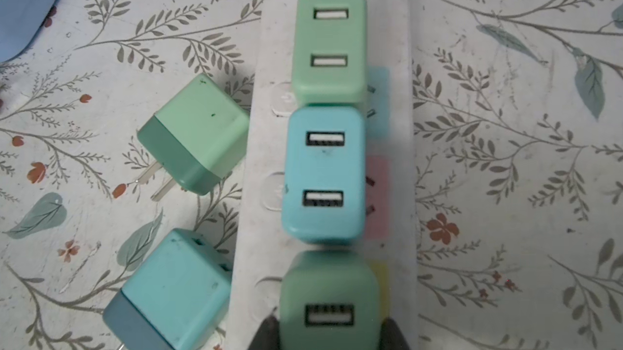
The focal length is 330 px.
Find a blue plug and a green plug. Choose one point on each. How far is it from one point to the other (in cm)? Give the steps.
Blue plug: at (324, 197), depth ≈ 10.3 cm
Green plug: at (330, 293), depth ≈ 8.4 cm
Gap across the image ≈ 2.0 cm
Depth gap = 10.3 − 8.4 = 1.9 cm
Total distance = √(gap across the image² + depth gap²) = √(2.0² + 1.9²) = 2.8 cm
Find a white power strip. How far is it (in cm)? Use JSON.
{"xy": [265, 255], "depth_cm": 14.1}
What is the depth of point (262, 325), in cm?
8.5
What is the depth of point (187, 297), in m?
0.14
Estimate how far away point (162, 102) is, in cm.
19.7
